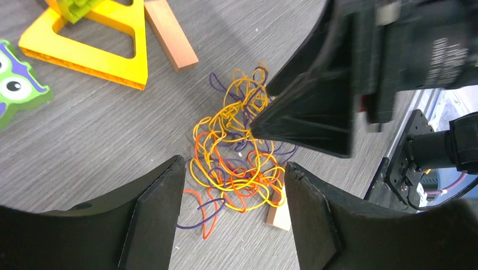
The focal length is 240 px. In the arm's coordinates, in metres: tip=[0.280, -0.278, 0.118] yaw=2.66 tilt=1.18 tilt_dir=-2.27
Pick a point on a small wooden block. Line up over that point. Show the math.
Small wooden block: at (278, 219)
Going straight down, the gripper lands at: (184, 179)
Offset right in the image ≈ 0.104 m
Offset up in the image ≈ -0.042 m
Image right, in the arm's axes = (cos(yaw), sin(yaw)) = (cos(2.66), sin(2.66)) = (-0.886, 0.463)
Image up, in the arm's axes = (-sin(yaw), cos(yaw)) = (-0.463, -0.886)
Move = offset right · image right + offset up · image up = 0.104 · (-0.886, 0.463) + (-0.042) · (-0.463, -0.886) = (-0.073, 0.085) m
New position = tip + move = (0.280, -0.278) + (-0.073, 0.085) = (0.207, -0.193) m
Length of the move = √((-0.073)² + 0.085²) = 0.112 m
Lined up before moving (within 0.02 m)? 0.112 ≥ 0.02, so no
